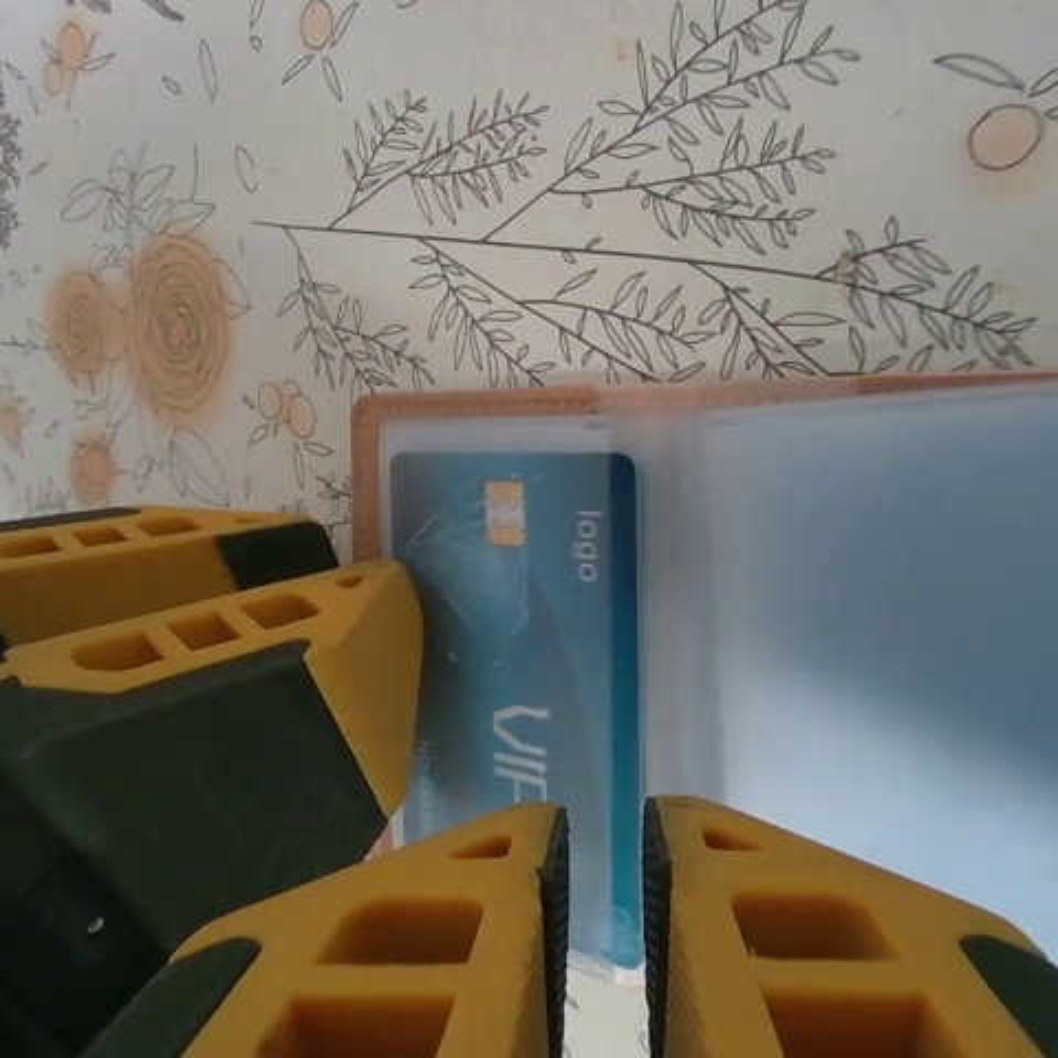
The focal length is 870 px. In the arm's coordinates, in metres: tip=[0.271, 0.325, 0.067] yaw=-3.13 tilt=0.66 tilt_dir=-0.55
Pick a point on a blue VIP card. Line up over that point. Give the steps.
Blue VIP card: at (519, 541)
Where the gripper would land: (765, 725)
Error right in the image ≈ -0.044 m
Error up in the image ≈ 0.025 m
Image right, in the arm's axes = (cos(yaw), sin(yaw)) = (cos(-3.13), sin(-3.13)) = (-1.000, -0.012)
Image up, in the arm's axes = (-sin(yaw), cos(yaw)) = (0.012, -1.000)
Move = error right × image right + error up × image up = -0.044 × (-1.000, -0.012) + 0.025 × (0.012, -1.000) = (0.044, -0.024) m
Target = tip + move = (0.271, 0.325) + (0.044, -0.024) = (0.315, 0.301) m
Distance to move = √(0.044² + (-0.024)²) = 0.050 m
Lined up before moving (within 0.02 m)? 0.050 ≥ 0.02, so no
